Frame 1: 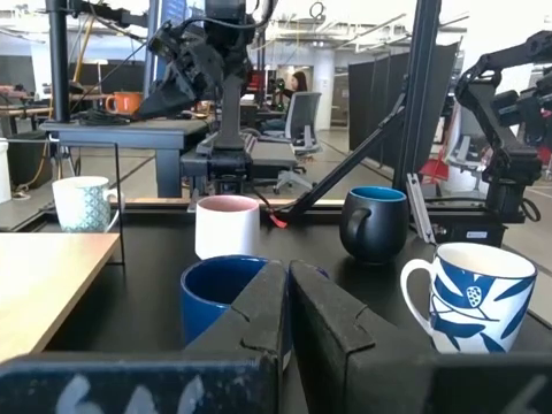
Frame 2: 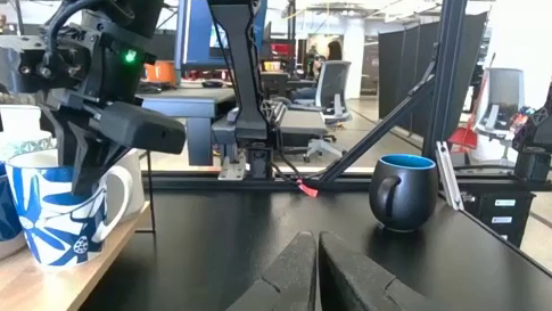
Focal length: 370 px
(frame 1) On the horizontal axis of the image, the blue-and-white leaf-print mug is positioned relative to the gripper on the right.
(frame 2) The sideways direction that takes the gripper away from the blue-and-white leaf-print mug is right.
